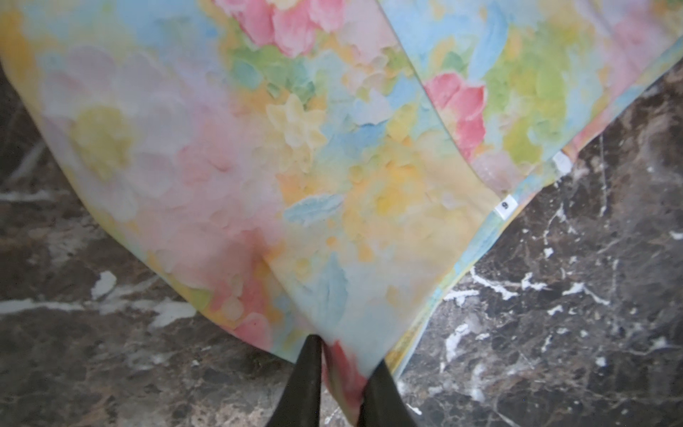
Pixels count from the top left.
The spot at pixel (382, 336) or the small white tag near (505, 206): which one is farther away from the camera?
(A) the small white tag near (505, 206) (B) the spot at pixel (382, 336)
A
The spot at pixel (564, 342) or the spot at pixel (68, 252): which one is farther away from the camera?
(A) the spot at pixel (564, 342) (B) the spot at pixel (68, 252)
A
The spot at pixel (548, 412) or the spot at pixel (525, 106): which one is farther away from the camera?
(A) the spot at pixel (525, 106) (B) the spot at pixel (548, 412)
B
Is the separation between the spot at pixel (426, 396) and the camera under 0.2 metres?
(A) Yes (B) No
A
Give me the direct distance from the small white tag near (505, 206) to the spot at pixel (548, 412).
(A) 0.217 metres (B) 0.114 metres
B
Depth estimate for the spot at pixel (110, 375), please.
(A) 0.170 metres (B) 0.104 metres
B
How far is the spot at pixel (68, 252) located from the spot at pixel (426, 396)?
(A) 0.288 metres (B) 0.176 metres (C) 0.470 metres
B
